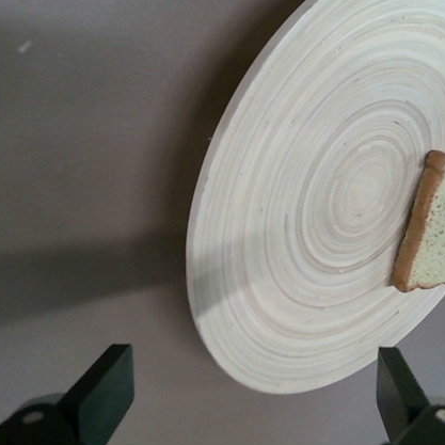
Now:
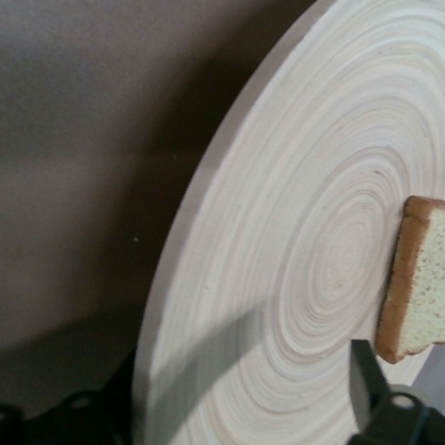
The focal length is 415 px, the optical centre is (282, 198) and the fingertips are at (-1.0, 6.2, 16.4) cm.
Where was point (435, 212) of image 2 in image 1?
out of view
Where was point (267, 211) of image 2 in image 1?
[293, 132]
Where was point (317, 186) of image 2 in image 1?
[338, 123]
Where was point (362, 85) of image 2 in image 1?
[378, 46]
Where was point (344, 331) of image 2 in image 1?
[362, 255]
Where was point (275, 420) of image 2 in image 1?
[295, 308]
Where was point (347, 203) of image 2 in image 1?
[366, 144]
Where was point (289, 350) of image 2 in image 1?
[310, 256]
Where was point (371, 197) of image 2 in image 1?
[391, 144]
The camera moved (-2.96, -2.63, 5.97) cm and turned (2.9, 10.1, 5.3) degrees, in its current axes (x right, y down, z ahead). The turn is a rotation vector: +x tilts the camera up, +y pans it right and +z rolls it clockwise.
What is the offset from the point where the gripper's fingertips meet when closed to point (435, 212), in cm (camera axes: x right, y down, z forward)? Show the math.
Same point in image 1: out of view, so can't triangulate
Depth by eye ≈ 25.9 cm
Right of the camera = (x - centre x) × depth / focal length = (435 - 282) × 25.9 / 415 = 9.5 cm
Down from the camera = (y - centre y) × depth / focal length = (212 - 198) × 25.9 / 415 = 0.9 cm
From the fingertips = (right, down, depth) - fingertips = (9.5, 0.9, 25.9) - (-1.0, 6.2, 16.4) = (10.5, -5.3, 9.5) cm
Between the fingers? no
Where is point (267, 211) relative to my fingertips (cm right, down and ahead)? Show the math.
Same point in image 1: (293, 132)
Lens distortion: small
Corrected for the turn = (293, 132) rotated by (-2.9, -10.1, -5.3) degrees = (214, 155)
Disparity in y = 155 - 211 = -56 px
Pixels from centre = 155 - 198 = -43 px
Depth = (focal length × move down - pixels from centre × move ahead) / disparity = (415 × (-2.63) - (-43) × 5.97) / (-56) = (-1091.45 - (-256.71)) / (-56) = -834.74 / (-56) = 14.9 cm
Right of the camera = (x - centre x) × depth / focal length = (267 - 282) × 14.9 / 415 = -0.5 cm
Down from the camera = (y - centre y) × depth / focal length = (211 - 198) × 14.9 / 415 = 0.5 cm
From the fingertips = (right, down, depth) - fingertips = (-0.5, 0.5, 14.9) - (-1.0, 6.2, 16.4) = (0.5, -5.7, -1.5) cm
Between the fingers? no
